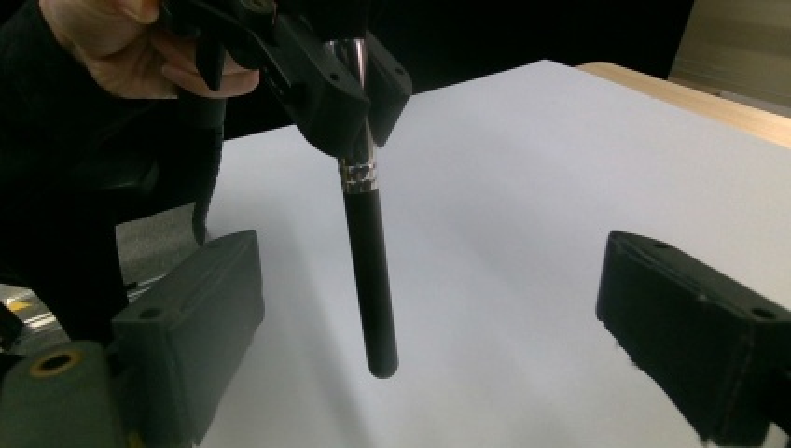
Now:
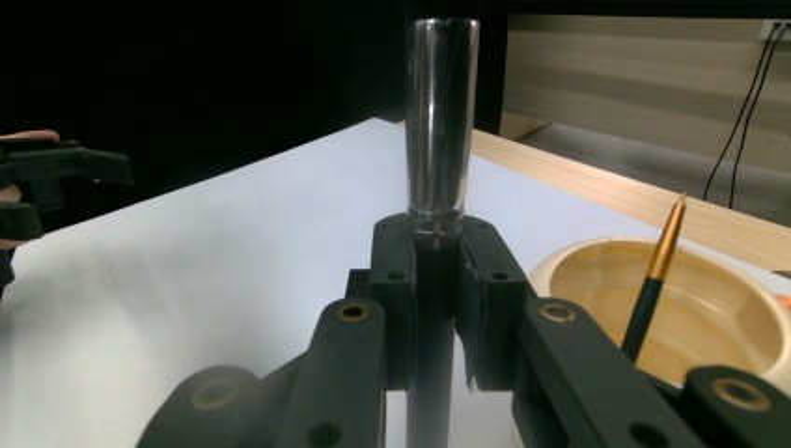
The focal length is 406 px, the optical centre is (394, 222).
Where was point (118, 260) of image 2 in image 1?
[299, 169]
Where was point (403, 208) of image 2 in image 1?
[595, 156]
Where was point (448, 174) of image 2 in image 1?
moved
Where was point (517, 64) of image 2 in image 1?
[698, 17]
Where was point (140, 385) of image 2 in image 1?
[337, 284]
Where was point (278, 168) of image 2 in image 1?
[446, 102]
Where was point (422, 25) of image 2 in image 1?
moved
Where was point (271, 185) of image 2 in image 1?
[440, 117]
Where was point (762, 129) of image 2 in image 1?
out of view
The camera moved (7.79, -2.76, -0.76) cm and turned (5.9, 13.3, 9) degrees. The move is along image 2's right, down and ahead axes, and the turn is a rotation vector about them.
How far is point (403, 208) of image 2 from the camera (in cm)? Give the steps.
Match in image 1: (595, 156)
Lens distortion: small
Without the rotation = (595, 156) rotated by (-5.9, -13.3, -9) degrees = (478, 181)
Shift in x = 478 - 403 = 75 px
Pixels from centre = 478 - 394 = 84 px
Depth = (focal length × move right - pixels from centre × move ahead) / shift = (406 × 7.79 - 84 × (-0.76)) / 75 = (3162.74 - (-63.84)) / 75 = 3226.58 / 75 = 43.0 cm
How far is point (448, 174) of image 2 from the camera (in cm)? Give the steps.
Match in image 1: it moved, so can't triangulate
Depth by eye ≈ 7.7 cm
